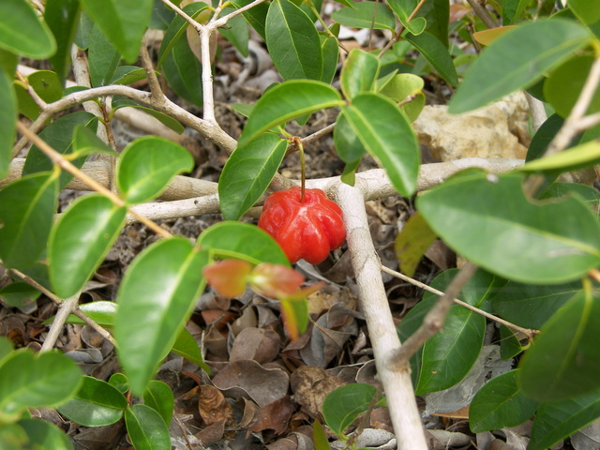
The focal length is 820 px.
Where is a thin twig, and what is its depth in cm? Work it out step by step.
Position in the image: (460, 303)
Edges: (382, 267), (535, 333)
Apparent size = sqrt((535 - 382)^2 + (333 - 267)^2) = 167 px
Physical size ≈ 5.3 cm
Depth = focal length * physical size / apparent size = 820 * 5.3 / 167 = 26.0 cm
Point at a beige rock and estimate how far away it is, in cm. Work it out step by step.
Position in the image: (476, 130)
Edges: (417, 134), (527, 127)
Apparent size = sqrt((527 - 417)^2 + (134 - 127)^2) = 110 px
Physical size ≈ 5.0 cm
Depth = focal length * physical size / apparent size = 820 * 5.0 / 110 = 37.3 cm
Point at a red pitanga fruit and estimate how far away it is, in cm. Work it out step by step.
Position in the image: (304, 224)
Edges: (264, 203), (341, 244)
Apparent size = sqrt((341 - 264)^2 + (244 - 203)^2) = 87 px
Physical size ≈ 2.9 cm
Depth = focal length * physical size / apparent size = 820 * 2.9 / 87 = 27.3 cm
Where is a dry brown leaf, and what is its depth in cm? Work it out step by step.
Position in the image: (252, 382)
Edges: (215, 376), (287, 387)
Apparent size = sqrt((287 - 215)^2 + (387 - 376)^2) = 73 px
Physical size ≈ 2.8 cm
Depth = focal length * physical size / apparent size = 820 * 2.8 / 73 = 31.5 cm
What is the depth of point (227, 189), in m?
0.261
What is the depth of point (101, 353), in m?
0.327
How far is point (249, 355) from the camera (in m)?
0.327
